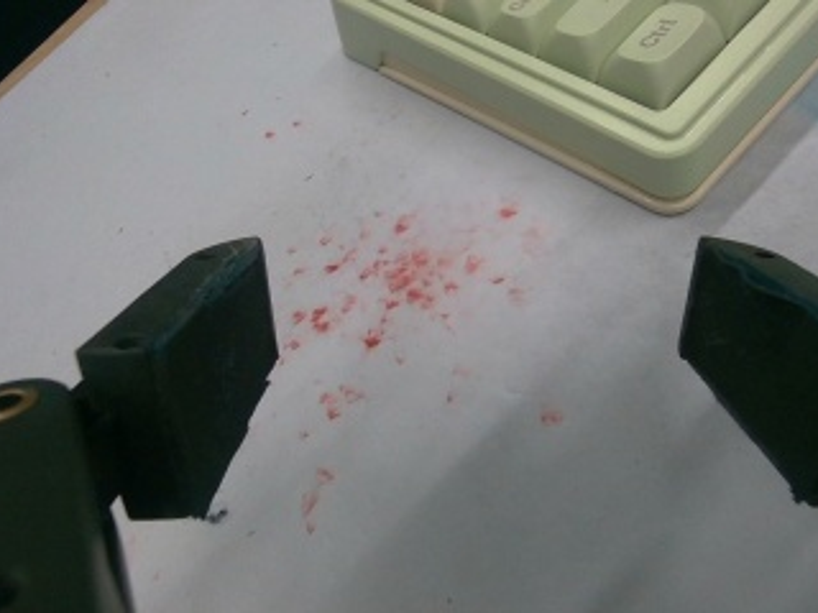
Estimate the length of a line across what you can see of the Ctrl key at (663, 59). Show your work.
Actual span: about 1.7 cm
Opposite edges: (635, 31), (688, 83)
Span in the image = sqrt((688 - 635)^2 + (83 - 31)^2) = 74 px
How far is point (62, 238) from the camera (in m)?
0.232
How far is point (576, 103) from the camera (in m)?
0.130
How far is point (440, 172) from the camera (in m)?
0.167
